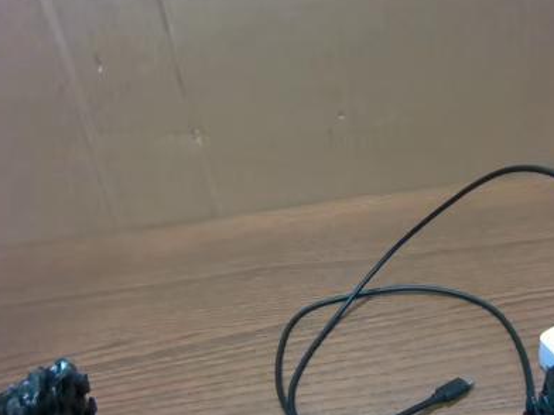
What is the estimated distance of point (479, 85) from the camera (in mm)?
557

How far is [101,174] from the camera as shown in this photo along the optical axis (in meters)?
0.660

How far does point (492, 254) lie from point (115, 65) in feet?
1.641

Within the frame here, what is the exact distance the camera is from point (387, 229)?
20.75 inches

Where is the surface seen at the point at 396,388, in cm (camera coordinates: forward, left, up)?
(31.4, -8.5, -12.9)

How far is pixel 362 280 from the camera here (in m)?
0.423

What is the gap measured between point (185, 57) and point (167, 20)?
0.046 meters

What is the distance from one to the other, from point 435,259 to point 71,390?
1.357ft

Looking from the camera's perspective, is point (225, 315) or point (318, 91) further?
point (318, 91)

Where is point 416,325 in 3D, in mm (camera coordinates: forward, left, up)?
(369, -116, -98)

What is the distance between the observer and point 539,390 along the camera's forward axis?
0.930 ft

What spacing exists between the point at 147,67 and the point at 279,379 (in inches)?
16.87

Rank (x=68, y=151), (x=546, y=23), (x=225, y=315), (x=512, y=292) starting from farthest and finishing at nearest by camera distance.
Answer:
1. (x=68, y=151)
2. (x=546, y=23)
3. (x=225, y=315)
4. (x=512, y=292)

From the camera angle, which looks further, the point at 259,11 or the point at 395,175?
the point at 395,175

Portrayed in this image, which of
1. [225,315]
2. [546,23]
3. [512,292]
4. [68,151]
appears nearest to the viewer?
[512,292]

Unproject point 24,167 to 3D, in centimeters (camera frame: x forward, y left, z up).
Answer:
(66.7, 34.6, 5.5)

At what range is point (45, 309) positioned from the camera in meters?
0.519

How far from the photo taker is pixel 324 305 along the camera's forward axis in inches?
16.51

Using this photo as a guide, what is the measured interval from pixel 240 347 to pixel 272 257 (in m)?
0.146

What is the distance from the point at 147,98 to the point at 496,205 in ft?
1.497

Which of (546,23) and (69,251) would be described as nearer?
(546,23)

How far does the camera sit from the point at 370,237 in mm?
514

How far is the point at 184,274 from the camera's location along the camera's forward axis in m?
0.528
